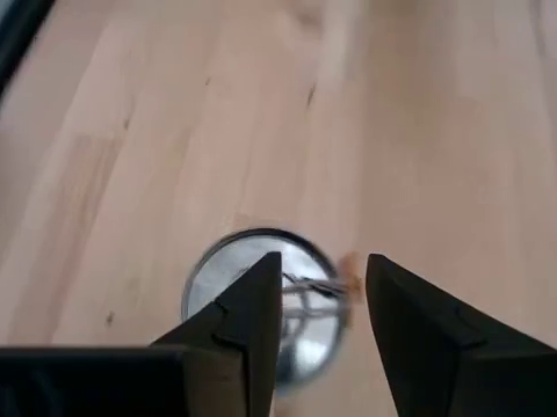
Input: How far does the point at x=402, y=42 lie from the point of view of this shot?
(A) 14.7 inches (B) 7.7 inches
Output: A
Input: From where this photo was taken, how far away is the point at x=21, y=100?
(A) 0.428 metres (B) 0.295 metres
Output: B
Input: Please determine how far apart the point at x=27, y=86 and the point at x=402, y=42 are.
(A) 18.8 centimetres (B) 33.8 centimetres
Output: B
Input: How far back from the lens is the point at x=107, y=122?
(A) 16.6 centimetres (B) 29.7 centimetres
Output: B
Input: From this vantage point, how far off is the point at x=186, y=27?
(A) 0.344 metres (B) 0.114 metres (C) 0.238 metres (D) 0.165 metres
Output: A
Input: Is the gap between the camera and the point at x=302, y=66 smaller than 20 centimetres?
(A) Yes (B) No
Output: B
